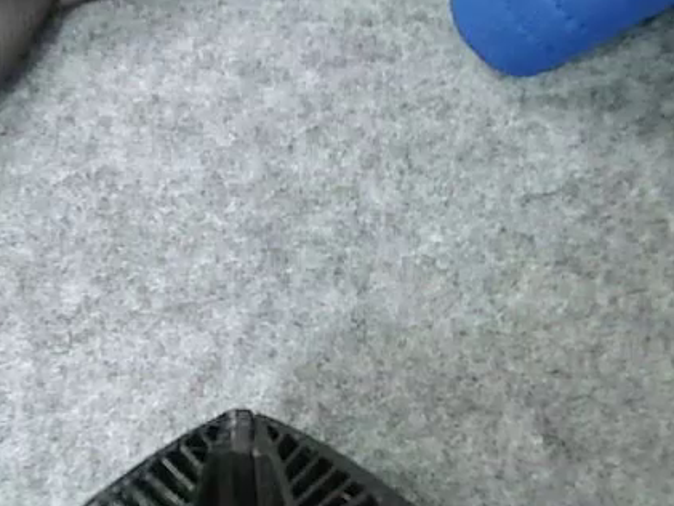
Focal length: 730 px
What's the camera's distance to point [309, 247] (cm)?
I'd say 13.9cm.
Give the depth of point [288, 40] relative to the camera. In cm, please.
Approximately 14.5cm.
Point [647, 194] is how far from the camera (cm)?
It's roughly 13.1cm from the lens.
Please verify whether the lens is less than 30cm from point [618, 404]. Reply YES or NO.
YES
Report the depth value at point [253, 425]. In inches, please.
Somewhere near 4.7in.
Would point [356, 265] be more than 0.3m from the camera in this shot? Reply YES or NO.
NO
